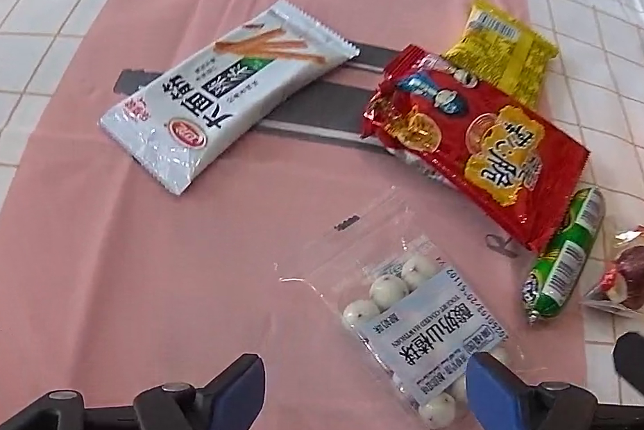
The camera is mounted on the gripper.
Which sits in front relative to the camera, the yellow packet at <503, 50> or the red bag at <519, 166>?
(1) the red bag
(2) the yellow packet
(1) the red bag
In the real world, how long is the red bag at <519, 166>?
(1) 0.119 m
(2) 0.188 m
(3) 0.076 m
(1) 0.119 m
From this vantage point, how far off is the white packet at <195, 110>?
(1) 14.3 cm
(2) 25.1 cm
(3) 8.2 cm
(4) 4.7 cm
(2) 25.1 cm
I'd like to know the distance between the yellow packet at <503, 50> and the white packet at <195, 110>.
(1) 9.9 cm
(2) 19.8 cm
(2) 19.8 cm
